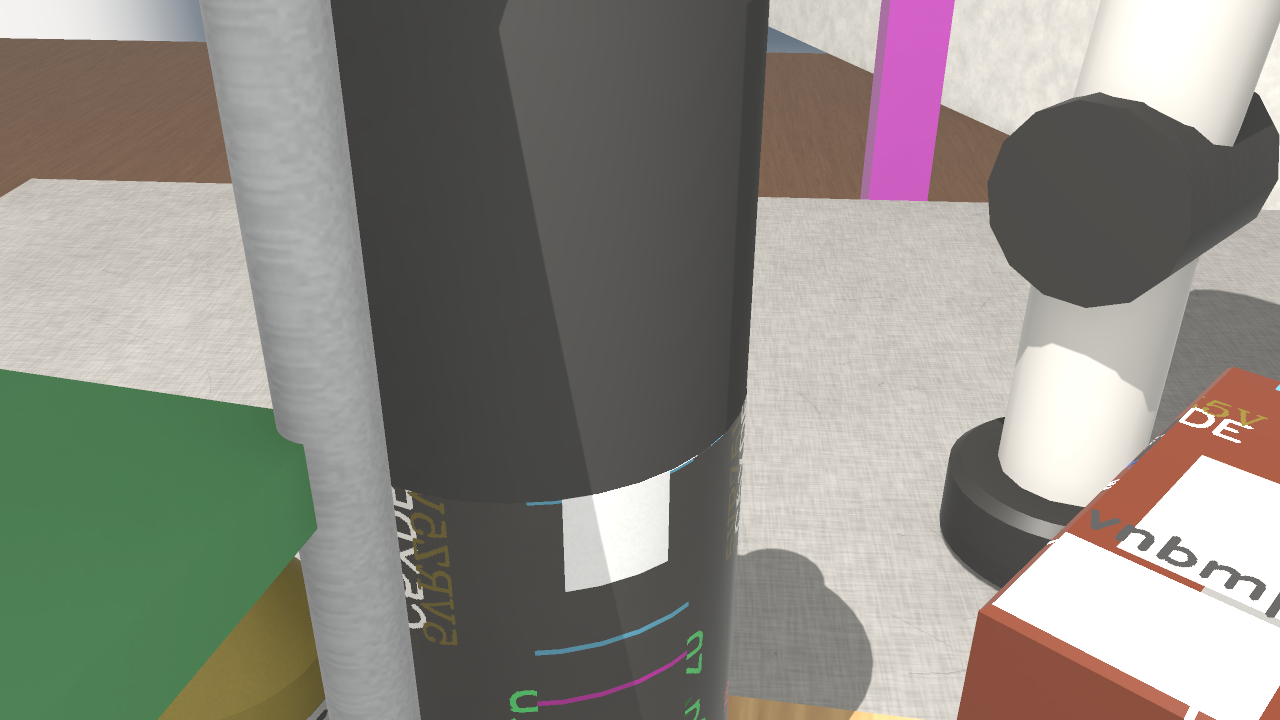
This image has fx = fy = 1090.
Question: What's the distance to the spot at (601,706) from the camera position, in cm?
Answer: Roughly 21.0 cm from the viewpoint.

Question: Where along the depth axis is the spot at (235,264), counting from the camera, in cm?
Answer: That's 65.8 cm.

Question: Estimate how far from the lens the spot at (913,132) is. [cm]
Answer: Looks like 166.5 cm.

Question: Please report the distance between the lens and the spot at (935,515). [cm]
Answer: Roughly 44.1 cm from the viewpoint.

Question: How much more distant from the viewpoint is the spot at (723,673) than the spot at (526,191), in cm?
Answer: 8.2 cm more distance.

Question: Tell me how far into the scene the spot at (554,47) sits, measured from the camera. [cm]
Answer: Its depth is about 14.9 cm.

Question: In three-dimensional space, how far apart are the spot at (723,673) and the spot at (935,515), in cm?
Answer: Best guess: 22.5 cm.

